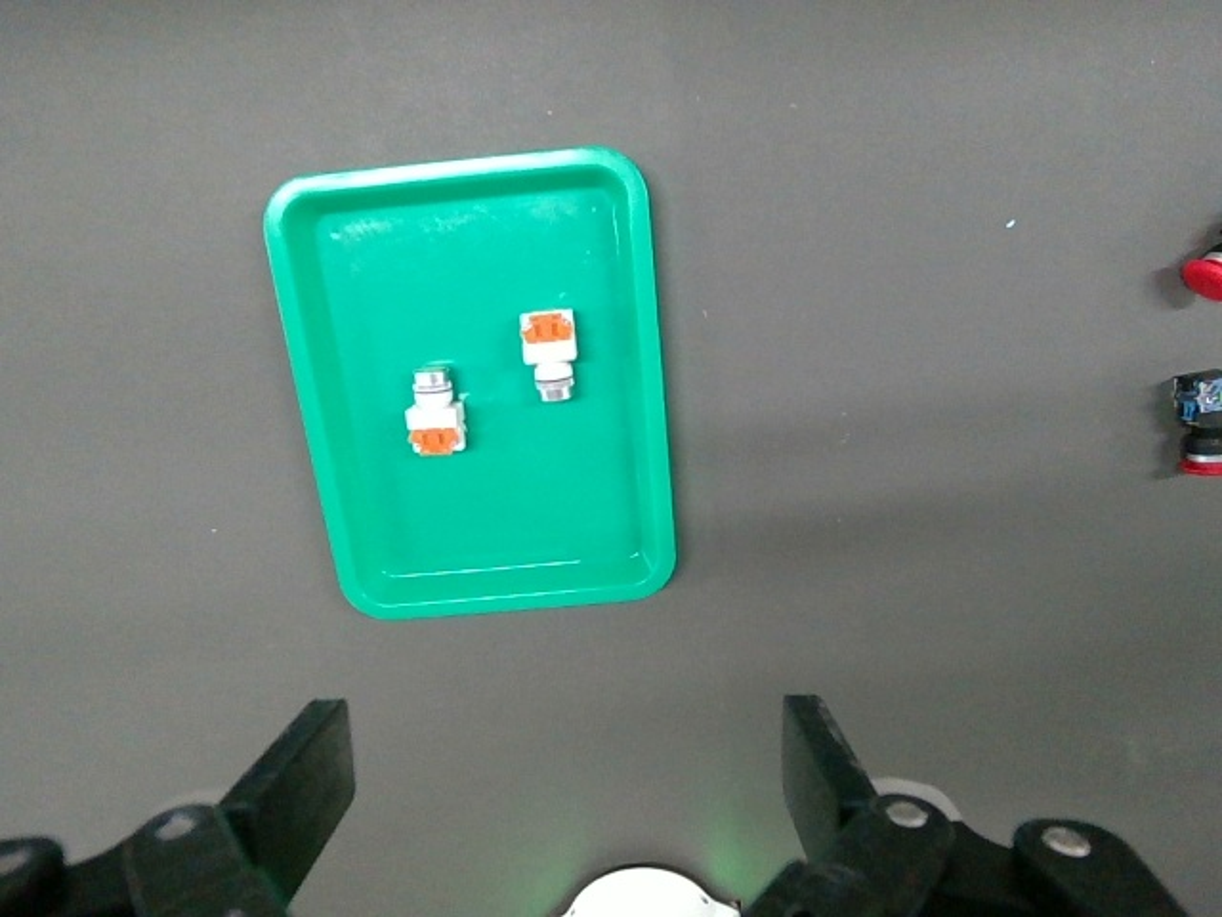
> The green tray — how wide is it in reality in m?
0.263 m.
